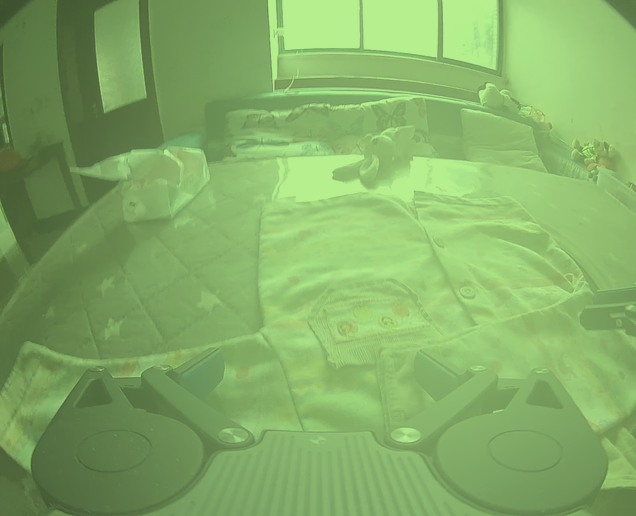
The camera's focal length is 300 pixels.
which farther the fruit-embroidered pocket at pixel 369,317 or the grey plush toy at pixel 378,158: The grey plush toy
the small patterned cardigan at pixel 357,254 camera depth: 25.1 centimeters
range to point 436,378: 11.5 centimeters
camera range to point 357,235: 27.5 centimeters
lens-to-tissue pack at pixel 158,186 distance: 30.4 centimeters
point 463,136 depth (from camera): 153.5 centimeters
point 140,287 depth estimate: 23.1 centimeters
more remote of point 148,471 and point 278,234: Point 278,234
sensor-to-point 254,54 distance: 135.3 centimeters
